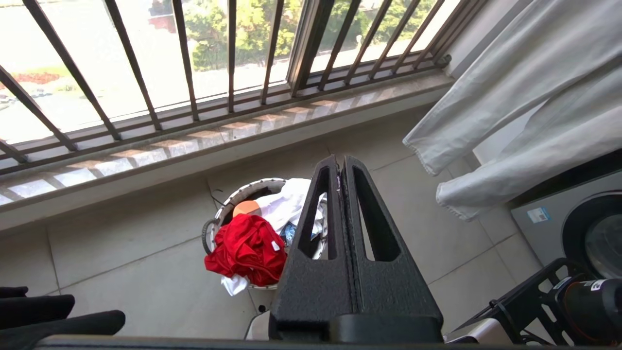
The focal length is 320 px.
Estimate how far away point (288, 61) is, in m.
1.183
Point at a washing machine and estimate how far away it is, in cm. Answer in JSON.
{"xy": [569, 221], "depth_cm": 141.1}
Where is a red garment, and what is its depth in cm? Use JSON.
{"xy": [245, 255], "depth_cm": 91.3}
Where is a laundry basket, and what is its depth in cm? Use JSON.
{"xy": [268, 185], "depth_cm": 113.5}
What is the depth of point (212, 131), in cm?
121.5
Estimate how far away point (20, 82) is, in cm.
78.2
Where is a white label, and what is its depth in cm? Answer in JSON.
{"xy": [538, 215], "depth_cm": 157.4}
